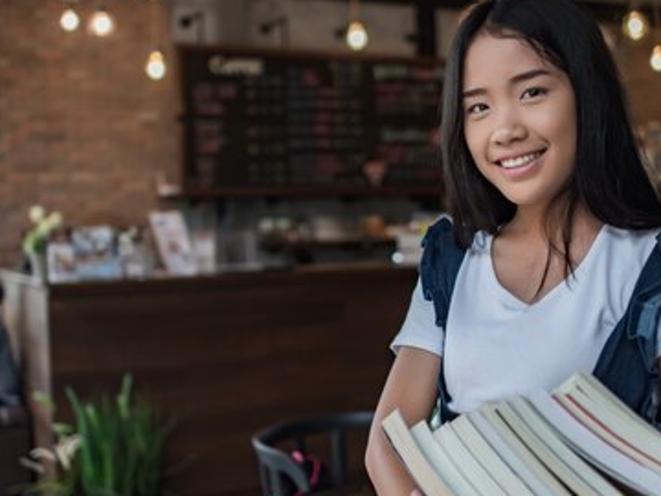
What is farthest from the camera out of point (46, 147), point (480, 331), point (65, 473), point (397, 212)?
point (397, 212)

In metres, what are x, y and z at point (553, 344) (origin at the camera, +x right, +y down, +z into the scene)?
(0.24, 0.10, 1.06)

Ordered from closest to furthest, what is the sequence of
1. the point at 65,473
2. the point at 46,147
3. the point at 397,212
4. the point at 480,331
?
the point at 480,331 < the point at 65,473 < the point at 46,147 < the point at 397,212

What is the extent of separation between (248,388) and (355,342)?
24.2 inches

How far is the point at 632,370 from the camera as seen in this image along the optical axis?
3.35 ft

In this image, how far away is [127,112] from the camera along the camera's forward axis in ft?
22.8

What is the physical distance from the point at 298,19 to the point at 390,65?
79 cm

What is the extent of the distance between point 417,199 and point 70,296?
3.93 metres

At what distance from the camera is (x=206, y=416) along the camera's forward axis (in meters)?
4.86

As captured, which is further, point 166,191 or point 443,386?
point 166,191

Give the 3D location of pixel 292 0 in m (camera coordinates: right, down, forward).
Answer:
(-0.29, -1.89, 7.71)

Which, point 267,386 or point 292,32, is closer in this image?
point 267,386

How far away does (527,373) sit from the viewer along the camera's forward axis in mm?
1069

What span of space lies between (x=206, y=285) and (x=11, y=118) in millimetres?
2500

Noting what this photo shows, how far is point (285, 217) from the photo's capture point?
7.55 meters

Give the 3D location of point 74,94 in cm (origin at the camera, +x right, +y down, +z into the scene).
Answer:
(-172, -103, 676)

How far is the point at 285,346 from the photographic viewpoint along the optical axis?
16.5 ft

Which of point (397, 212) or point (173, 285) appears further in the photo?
point (397, 212)

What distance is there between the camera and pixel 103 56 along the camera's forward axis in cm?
686

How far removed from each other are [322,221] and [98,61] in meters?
1.99

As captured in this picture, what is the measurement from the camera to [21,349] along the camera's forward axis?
5.51 meters

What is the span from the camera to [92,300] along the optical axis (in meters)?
4.66

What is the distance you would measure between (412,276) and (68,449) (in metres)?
1.93
